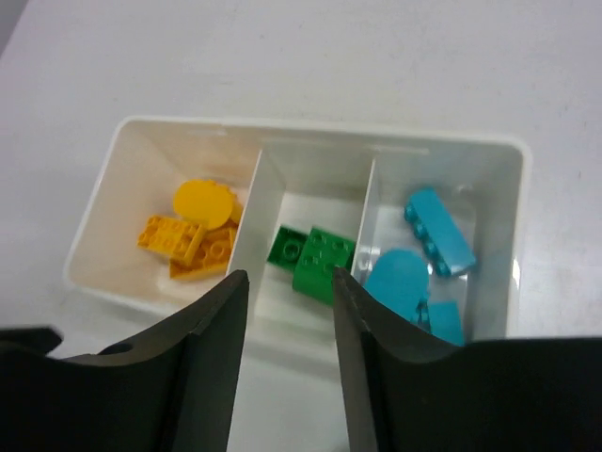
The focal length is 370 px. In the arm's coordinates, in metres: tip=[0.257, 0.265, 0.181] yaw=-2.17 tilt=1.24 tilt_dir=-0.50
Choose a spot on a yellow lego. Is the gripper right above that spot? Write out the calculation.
Yellow lego: at (172, 237)
Where the gripper would land: (355, 320)
Error right in the picture ≈ -0.140 m
Error up in the picture ≈ 0.067 m
Picture right, in the arm's axes = (cos(yaw), sin(yaw)) = (cos(-2.17), sin(-2.17)) = (-0.564, -0.826)
Picture up, in the arm's axes = (-sin(yaw), cos(yaw)) = (0.826, -0.564)
Move = error right × picture right + error up × picture up = -0.140 × (-0.564, -0.826) + 0.067 × (0.826, -0.564) = (0.134, 0.078) m
Target = tip + move = (0.257, 0.265) + (0.134, 0.078) = (0.391, 0.343) m
Length of the move = √(0.134² + 0.078²) = 0.155 m
Lined up (within 0.02 m)? 0.155 ≥ 0.02, so no
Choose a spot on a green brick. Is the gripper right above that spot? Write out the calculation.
Green brick: at (326, 251)
Where the gripper would land: (355, 320)
Error right in the picture ≈ -0.007 m
Error up in the picture ≈ 0.039 m
Picture right, in the arm's axes = (cos(yaw), sin(yaw)) = (cos(-2.17), sin(-2.17)) = (-0.564, -0.826)
Picture up, in the arm's axes = (-sin(yaw), cos(yaw)) = (0.826, -0.564)
Move = error right × picture right + error up × picture up = -0.007 × (-0.564, -0.826) + 0.039 × (0.826, -0.564) = (0.036, -0.016) m
Target = tip + move = (0.257, 0.265) + (0.036, -0.016) = (0.293, 0.249) m
Length of the move = √(0.036² + (-0.016)²) = 0.039 m
Lined up (within 0.02 m)? 0.039 ≥ 0.02, so no
